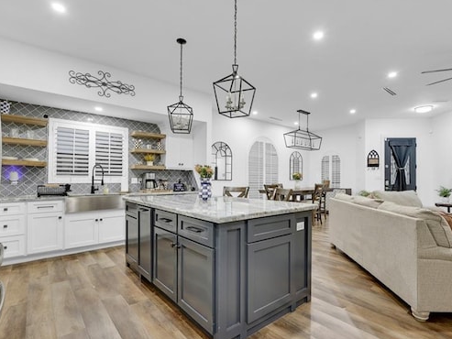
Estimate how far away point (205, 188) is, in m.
2.953
